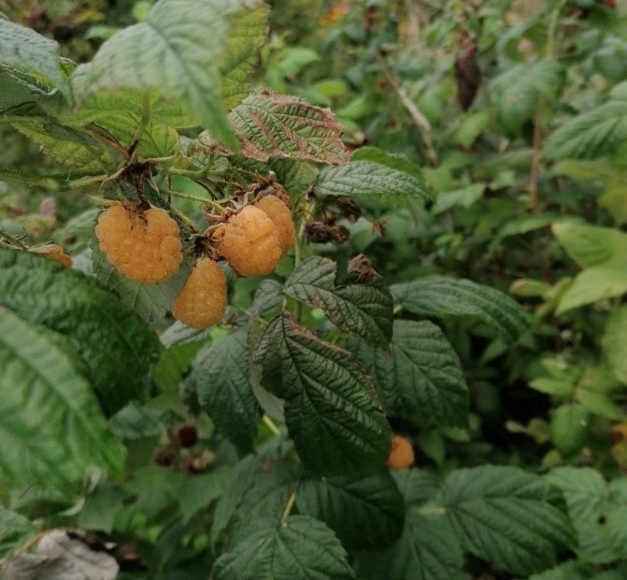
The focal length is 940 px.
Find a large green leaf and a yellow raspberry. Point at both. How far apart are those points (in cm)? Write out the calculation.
Large green leaf: at (330, 405), depth ≈ 24.6 cm
Yellow raspberry: at (140, 242), depth ≈ 21.2 cm
Offset in the image plane ≈ 5.9 cm
Depth offset = 24.6 - 21.2 = 3.4 cm
Total distance = √(offset in the image plane² + depth offset²) = √(5.9² + 3.4²) = 6.8 cm
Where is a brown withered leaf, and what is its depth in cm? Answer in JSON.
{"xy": [282, 130], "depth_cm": 23.2}
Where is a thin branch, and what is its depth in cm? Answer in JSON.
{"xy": [410, 108], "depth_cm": 56.4}
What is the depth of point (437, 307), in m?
0.300
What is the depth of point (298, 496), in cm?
29.4
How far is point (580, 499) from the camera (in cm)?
38.2
